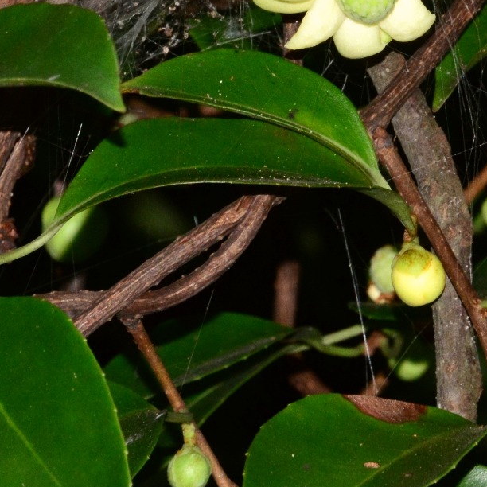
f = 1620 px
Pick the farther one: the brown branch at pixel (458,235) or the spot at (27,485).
the brown branch at pixel (458,235)

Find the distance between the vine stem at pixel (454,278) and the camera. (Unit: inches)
~6.9 in

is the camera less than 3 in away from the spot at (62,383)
no

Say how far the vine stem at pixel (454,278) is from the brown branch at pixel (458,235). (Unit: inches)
~0.4 in

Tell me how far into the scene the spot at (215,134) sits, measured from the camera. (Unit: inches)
~6.7 in

